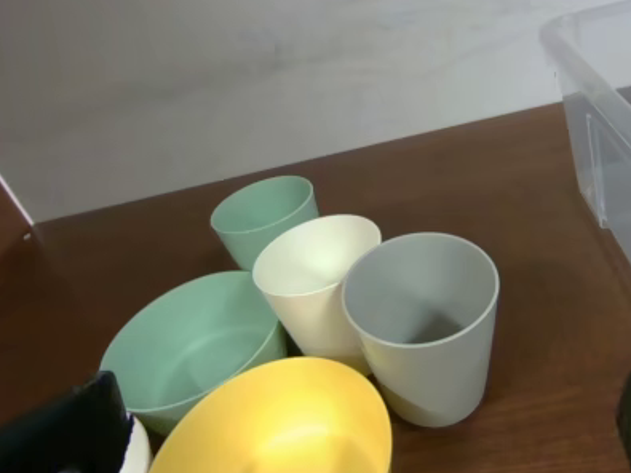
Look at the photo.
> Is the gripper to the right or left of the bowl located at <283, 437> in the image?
Right
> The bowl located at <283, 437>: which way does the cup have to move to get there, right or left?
Left
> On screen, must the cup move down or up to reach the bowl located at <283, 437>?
Down
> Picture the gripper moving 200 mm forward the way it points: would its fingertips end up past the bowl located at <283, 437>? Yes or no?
Yes
